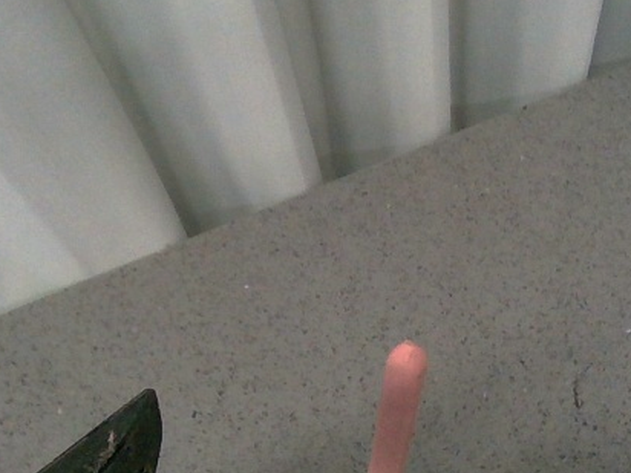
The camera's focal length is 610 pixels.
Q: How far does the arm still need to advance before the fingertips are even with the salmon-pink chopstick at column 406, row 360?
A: 2.0 cm.
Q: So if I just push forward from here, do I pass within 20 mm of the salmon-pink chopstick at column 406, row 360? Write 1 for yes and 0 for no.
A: 1
